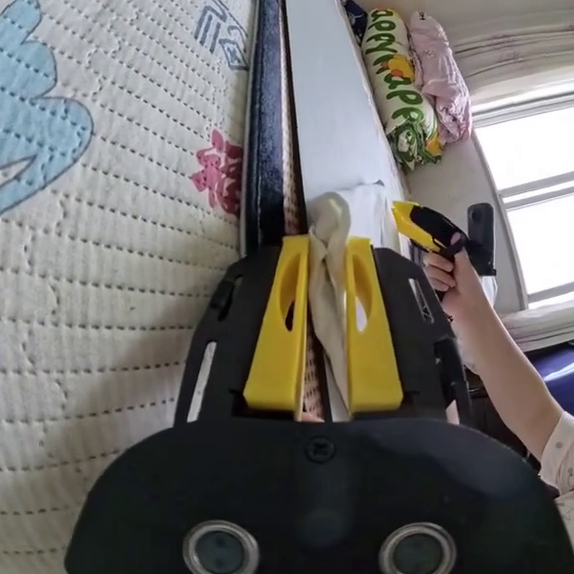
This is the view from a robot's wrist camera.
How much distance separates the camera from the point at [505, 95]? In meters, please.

1.41

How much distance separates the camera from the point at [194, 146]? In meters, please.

0.15

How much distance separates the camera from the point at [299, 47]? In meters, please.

0.29

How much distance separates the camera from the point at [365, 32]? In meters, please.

1.38

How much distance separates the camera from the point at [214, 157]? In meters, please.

0.17

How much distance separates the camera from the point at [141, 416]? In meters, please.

0.11

